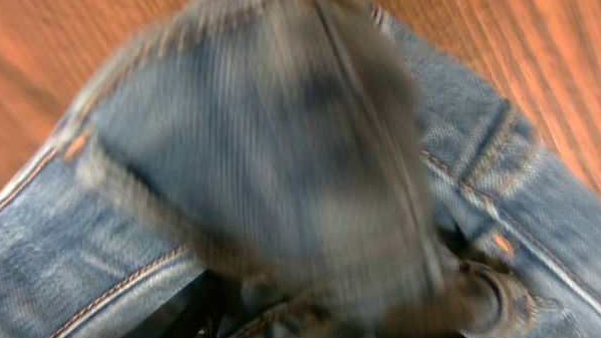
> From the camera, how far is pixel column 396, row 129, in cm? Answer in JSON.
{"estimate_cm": 10.2}
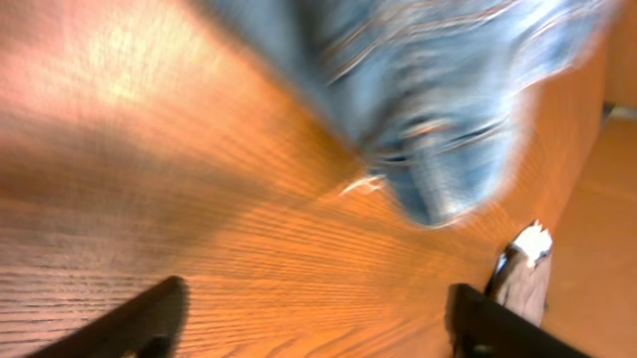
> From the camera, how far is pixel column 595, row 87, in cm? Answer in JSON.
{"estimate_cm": 62.8}
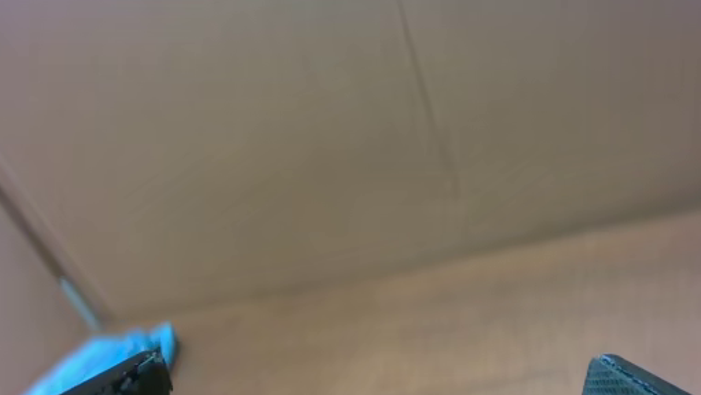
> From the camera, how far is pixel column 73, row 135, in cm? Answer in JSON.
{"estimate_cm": 78.1}
